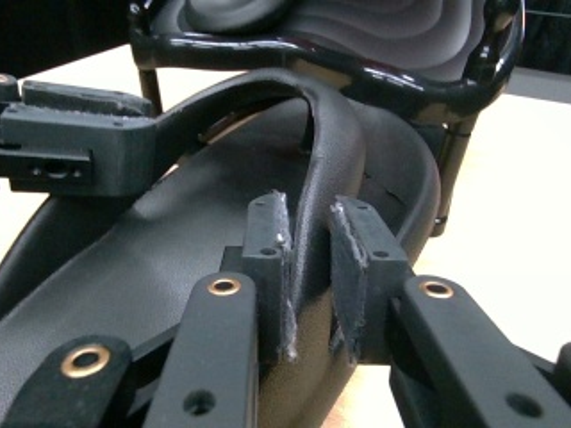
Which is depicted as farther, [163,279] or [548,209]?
[548,209]

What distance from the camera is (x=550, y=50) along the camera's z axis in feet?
5.36

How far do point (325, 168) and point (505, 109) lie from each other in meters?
0.47

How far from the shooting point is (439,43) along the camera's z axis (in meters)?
0.26

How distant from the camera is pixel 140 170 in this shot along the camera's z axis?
12.3cm

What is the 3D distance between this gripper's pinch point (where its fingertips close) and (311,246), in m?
0.02

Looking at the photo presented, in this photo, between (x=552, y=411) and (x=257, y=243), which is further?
(x=257, y=243)

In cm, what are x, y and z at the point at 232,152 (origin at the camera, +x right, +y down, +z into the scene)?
(-2.4, -2.8, 17.9)

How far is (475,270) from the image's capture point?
257 mm

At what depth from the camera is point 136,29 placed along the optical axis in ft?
0.97

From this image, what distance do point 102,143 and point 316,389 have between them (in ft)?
0.29

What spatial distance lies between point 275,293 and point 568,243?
29.2 cm

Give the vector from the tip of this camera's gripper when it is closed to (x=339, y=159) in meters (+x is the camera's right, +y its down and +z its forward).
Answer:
(0.010, -0.023, 0.003)

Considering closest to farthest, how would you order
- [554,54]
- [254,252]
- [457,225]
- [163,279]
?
1. [254,252]
2. [163,279]
3. [457,225]
4. [554,54]

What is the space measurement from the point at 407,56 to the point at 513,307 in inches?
6.67

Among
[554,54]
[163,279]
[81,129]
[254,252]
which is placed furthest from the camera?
[554,54]

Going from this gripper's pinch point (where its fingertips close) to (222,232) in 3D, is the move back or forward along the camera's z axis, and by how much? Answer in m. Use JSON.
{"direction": "forward", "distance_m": 0.035}

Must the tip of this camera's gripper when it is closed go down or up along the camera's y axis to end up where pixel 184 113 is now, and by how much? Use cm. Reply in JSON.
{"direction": "up", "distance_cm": 4.8}

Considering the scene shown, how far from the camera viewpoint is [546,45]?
5.332 ft

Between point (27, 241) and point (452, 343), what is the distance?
13.5cm

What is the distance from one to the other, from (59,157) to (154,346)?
7.3 cm

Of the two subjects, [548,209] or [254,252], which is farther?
[548,209]

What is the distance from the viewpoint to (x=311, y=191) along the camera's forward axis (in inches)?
4.05

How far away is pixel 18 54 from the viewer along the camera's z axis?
3.783 feet

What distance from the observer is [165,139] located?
15.5 centimetres

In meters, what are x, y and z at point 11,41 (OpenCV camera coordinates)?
(-0.815, -0.512, 1.123)

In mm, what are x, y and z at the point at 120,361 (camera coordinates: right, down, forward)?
(-24, 21, 55)
